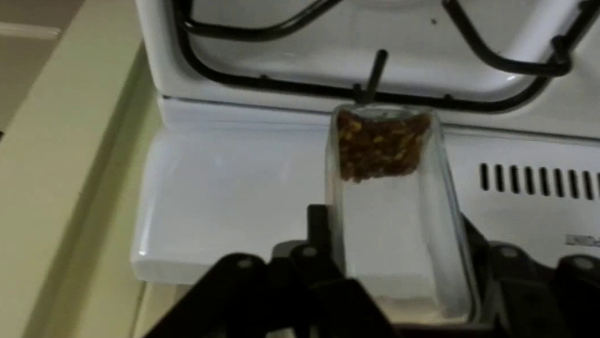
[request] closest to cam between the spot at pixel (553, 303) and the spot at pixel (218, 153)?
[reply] the spot at pixel (553, 303)
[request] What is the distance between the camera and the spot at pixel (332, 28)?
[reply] 252 mm
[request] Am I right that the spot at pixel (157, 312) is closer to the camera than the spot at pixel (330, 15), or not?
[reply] no
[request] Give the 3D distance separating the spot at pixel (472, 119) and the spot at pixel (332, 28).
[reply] 120 mm
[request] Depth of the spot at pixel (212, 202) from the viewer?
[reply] 266 mm
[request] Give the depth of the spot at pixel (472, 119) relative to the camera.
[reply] 296 mm
